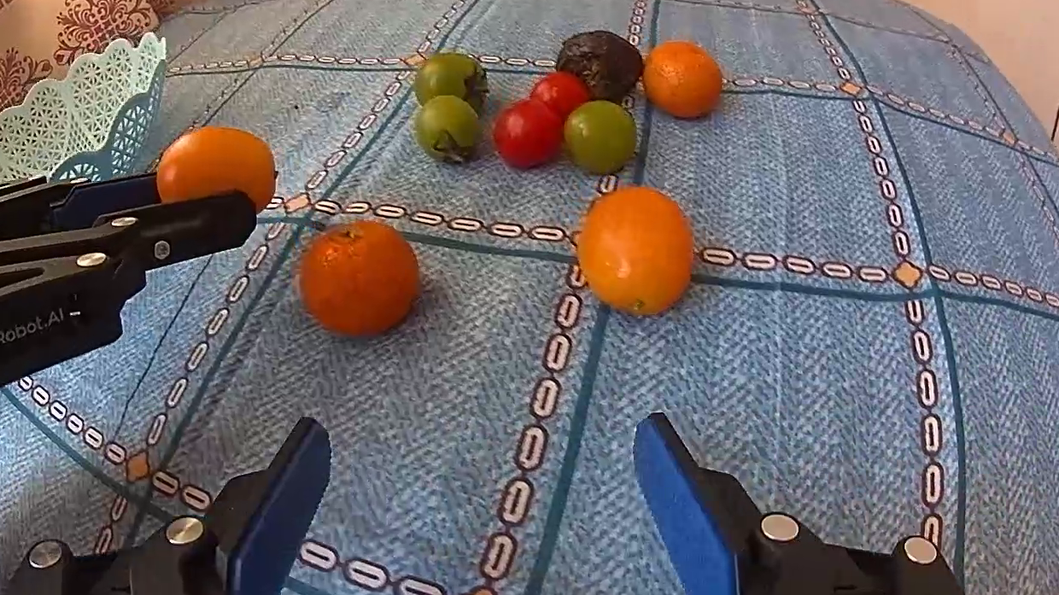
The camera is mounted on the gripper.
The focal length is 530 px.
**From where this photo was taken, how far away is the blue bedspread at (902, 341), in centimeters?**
13.4 cm or so.

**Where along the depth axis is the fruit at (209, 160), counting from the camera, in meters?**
It's roughly 0.150 m from the lens.

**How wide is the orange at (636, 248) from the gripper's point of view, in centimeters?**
Maybe 3.6 cm.

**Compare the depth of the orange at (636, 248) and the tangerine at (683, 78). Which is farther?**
The tangerine, I'd say.

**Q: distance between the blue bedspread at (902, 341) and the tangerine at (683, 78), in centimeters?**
14.2 cm or so.

